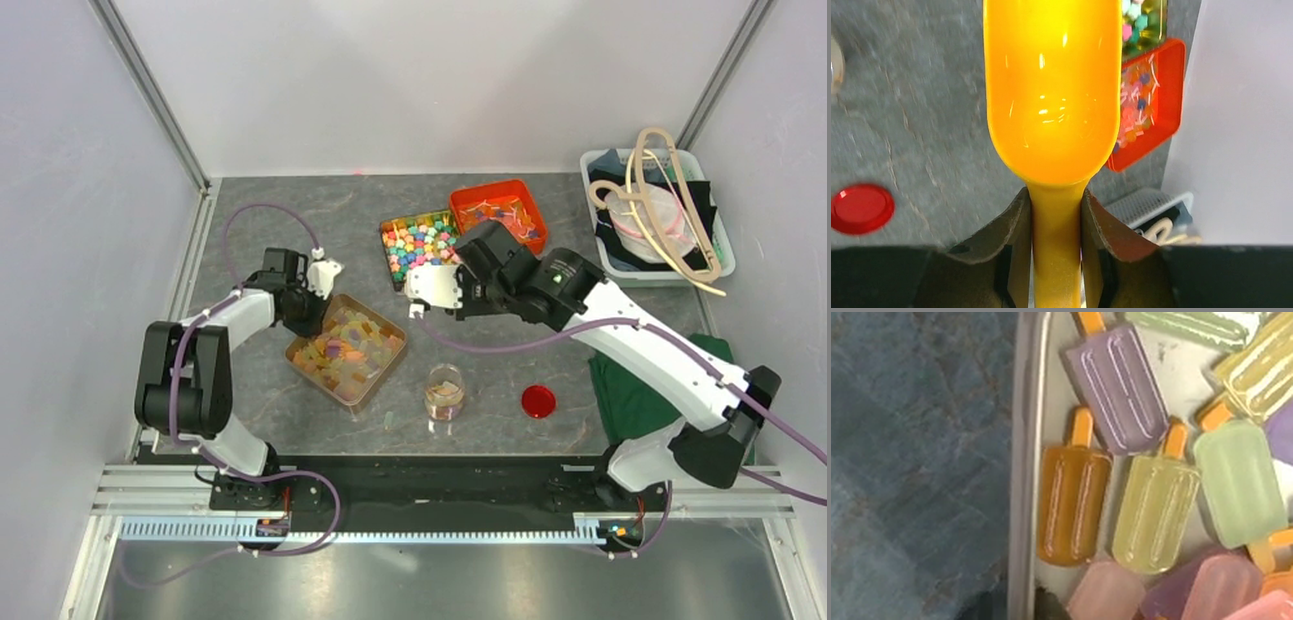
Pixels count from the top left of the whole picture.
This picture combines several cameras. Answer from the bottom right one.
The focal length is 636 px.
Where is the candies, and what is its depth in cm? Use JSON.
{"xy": [1253, 479], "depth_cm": 13.9}
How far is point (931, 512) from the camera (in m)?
0.146
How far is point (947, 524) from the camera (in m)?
0.147
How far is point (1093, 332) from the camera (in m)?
0.127
